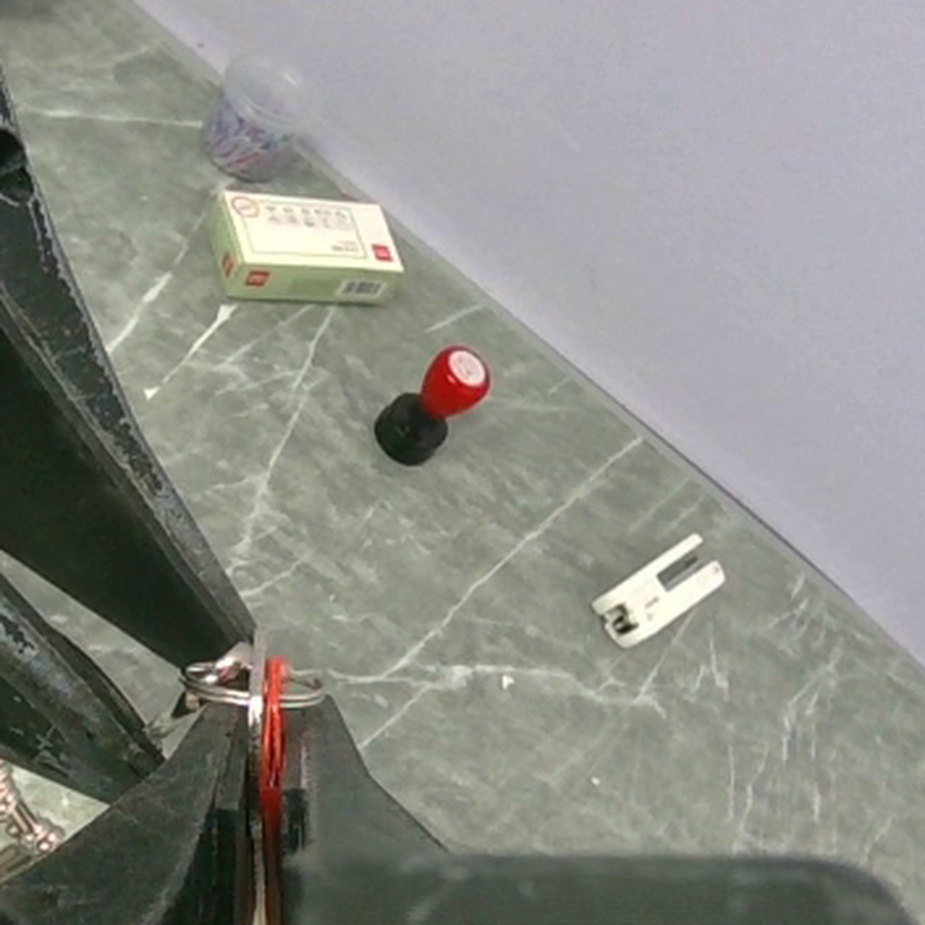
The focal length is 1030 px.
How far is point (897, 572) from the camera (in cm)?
74.9
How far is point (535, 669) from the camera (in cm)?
60.6
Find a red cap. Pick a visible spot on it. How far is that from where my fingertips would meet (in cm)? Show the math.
Where the fingertips would meet: pixel (299, 701), depth ≈ 14.9 cm
Red cap: pixel (454, 383), depth ≈ 57.3 cm
Ahead = object depth - fingertip depth = 57.3 - 14.9 = 42.4 cm
Right of the fingertips ≈ 7.7 cm
Down from the fingertips ≈ -12.9 cm
Straight-line distance = sqrt(ahead^2 + right^2 + down^2) = sqrt(42.4^2 + 7.7^2 + (-12.9)^2) = 45.0 cm
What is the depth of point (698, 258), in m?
0.666
